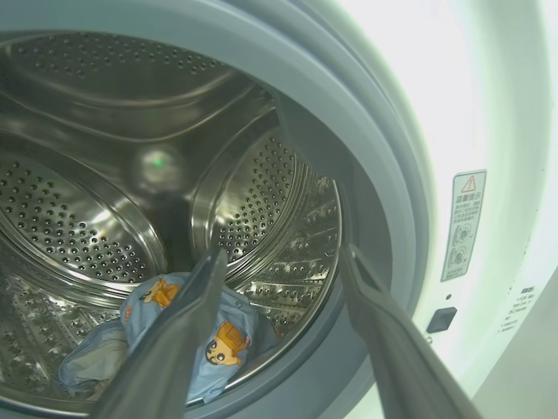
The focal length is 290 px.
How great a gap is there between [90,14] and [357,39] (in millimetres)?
77

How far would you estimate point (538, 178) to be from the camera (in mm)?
149

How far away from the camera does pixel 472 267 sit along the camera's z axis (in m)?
0.187

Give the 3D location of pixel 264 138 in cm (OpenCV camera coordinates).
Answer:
(-2.0, -10.0, 39.6)

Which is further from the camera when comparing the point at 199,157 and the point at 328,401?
the point at 199,157

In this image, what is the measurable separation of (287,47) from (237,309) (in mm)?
295

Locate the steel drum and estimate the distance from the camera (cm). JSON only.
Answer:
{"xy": [63, 204], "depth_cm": 34.7}

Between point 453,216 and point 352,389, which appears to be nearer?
point 453,216

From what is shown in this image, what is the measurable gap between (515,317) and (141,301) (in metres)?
0.332

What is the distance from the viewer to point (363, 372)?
0.651ft

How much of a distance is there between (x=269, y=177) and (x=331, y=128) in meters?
0.301

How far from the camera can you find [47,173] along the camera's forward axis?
33.2 cm

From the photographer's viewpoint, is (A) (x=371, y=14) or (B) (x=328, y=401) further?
(B) (x=328, y=401)

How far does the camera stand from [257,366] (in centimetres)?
26.9

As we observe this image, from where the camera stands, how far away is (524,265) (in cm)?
18.1

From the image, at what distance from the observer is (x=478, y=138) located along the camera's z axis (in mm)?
134

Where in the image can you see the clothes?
(208, 343)

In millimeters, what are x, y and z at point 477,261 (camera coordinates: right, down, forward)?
(134, 35, 185)

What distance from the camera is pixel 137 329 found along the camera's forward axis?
0.271 m
